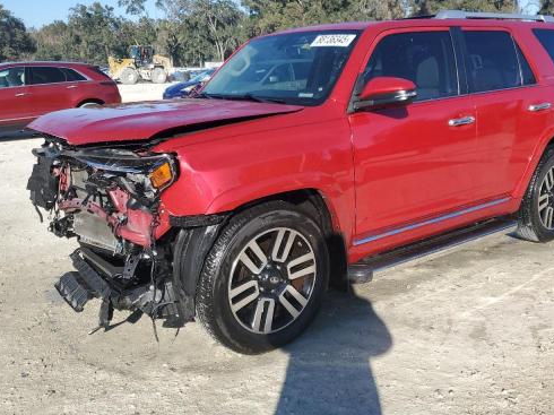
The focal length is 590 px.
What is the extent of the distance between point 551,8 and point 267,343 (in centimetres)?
5820

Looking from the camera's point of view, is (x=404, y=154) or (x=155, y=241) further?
(x=404, y=154)

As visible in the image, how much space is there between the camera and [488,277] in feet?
15.3

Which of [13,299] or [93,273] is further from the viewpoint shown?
[13,299]

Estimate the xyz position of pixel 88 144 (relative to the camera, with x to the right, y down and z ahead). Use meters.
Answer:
(-1.06, -0.36, 3.38)

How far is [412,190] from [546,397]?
1582 millimetres

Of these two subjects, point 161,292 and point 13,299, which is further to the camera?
point 13,299

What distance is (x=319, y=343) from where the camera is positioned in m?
3.72

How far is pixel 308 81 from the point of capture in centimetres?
398

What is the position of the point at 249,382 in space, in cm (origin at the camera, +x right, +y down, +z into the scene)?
(-15, 97, 330)

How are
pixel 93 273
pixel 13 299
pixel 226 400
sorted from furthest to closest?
pixel 13 299, pixel 93 273, pixel 226 400

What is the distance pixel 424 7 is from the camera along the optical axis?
63948mm

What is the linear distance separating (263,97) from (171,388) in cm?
201

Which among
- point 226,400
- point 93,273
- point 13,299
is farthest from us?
point 13,299

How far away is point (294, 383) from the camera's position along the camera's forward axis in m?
3.28

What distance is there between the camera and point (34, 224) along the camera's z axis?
22.0 ft

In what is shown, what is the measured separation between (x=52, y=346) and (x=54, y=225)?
83 cm

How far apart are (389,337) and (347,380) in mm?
574

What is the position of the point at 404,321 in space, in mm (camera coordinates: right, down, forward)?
(851, 764, 3931)

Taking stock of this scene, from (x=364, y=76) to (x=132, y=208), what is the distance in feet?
5.68

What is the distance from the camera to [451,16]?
4561 mm

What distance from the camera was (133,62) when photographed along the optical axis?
163 ft

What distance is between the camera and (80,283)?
3.79 metres
